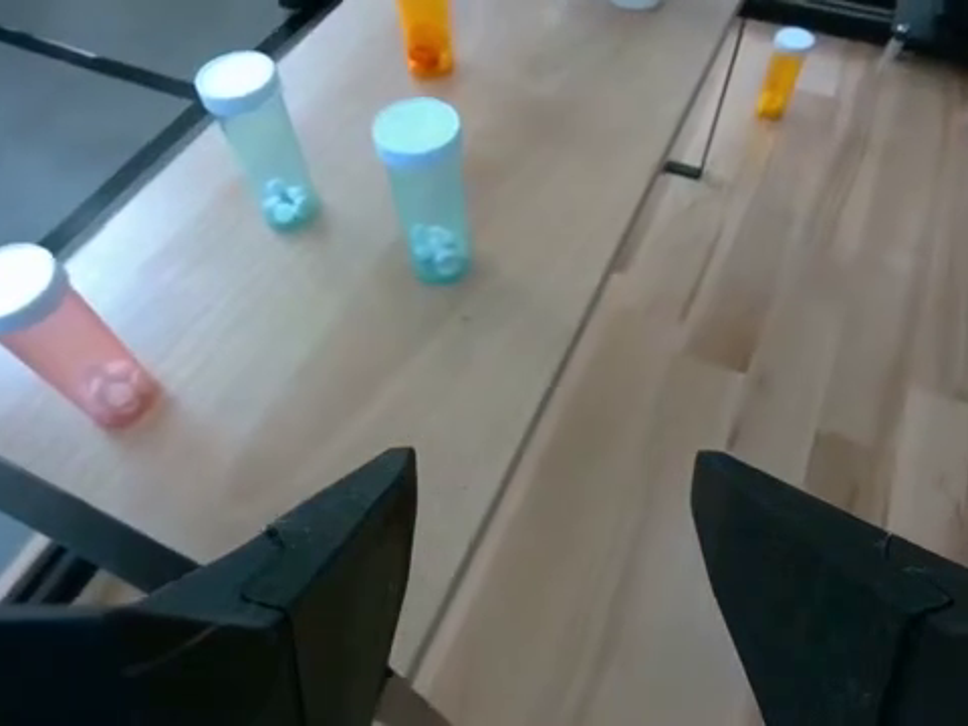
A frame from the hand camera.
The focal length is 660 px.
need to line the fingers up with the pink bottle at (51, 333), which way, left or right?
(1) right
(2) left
2
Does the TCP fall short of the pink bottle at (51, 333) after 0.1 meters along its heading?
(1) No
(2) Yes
1
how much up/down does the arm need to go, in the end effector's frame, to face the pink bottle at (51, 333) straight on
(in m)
0.005 meters up
